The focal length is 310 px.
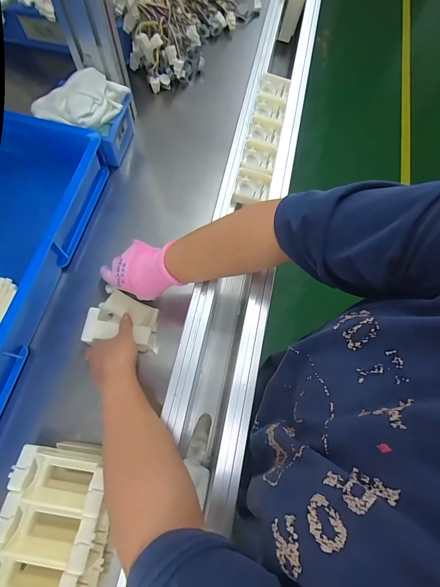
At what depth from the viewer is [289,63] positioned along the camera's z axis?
752 millimetres

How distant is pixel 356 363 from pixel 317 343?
0.134 ft

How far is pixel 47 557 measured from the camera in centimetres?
35.2

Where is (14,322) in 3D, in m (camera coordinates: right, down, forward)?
(-0.326, 0.046, 0.488)

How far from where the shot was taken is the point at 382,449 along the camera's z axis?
19.5 centimetres

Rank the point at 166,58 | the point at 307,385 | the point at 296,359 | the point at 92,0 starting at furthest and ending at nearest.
1. the point at 166,58
2. the point at 92,0
3. the point at 296,359
4. the point at 307,385

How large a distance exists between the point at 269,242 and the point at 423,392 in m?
0.202

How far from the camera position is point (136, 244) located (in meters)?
0.468

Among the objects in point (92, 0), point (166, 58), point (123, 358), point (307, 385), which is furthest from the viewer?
point (166, 58)

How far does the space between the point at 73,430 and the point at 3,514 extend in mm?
173

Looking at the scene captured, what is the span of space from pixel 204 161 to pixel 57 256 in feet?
1.157

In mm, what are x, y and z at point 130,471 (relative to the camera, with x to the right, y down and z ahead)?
(-79, 157, 272)

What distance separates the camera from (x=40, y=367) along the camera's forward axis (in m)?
0.517

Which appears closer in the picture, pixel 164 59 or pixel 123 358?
pixel 123 358

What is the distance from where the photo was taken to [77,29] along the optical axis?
0.509 metres

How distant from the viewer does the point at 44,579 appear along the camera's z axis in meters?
0.373

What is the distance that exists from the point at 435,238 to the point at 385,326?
6.7 cm

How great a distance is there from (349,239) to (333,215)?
0.105 feet

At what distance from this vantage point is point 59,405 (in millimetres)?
527

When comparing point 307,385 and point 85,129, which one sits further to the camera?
point 85,129

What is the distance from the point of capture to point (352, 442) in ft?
0.690

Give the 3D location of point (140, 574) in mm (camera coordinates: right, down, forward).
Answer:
(-53, 187, 205)
